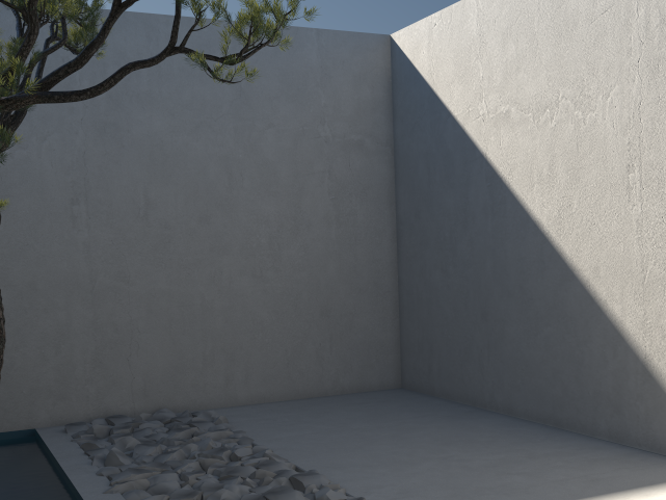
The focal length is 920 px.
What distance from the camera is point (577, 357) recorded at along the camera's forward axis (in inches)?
204

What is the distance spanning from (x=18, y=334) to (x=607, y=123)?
391 centimetres

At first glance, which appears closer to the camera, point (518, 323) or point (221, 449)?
point (221, 449)

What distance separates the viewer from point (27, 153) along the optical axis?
243 inches

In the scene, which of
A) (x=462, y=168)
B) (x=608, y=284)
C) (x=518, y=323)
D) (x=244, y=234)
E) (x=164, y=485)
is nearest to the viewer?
(x=164, y=485)

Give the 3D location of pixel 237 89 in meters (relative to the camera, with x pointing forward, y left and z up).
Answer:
(6.72, 0.68, 1.14)

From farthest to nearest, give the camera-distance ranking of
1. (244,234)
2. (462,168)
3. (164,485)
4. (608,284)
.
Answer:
1. (244,234)
2. (462,168)
3. (608,284)
4. (164,485)

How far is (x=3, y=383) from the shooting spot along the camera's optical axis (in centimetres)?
608

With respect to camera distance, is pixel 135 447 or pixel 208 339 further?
pixel 208 339

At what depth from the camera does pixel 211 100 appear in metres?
6.65

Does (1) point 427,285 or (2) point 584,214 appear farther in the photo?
(1) point 427,285

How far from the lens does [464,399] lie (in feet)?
20.7

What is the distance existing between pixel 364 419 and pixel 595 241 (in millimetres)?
1934

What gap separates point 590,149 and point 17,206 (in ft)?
11.9

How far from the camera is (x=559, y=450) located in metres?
4.76

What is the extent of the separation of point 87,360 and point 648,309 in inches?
145

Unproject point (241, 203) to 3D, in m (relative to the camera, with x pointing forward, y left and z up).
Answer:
(6.72, 0.65, 0.33)

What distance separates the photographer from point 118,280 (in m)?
6.37

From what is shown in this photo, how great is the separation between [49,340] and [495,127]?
3.23 m

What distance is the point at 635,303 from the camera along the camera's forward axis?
15.5 feet

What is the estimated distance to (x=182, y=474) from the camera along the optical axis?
459 cm

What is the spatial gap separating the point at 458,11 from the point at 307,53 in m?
1.25

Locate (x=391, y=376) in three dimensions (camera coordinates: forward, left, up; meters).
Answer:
(7.17, -0.46, -1.00)
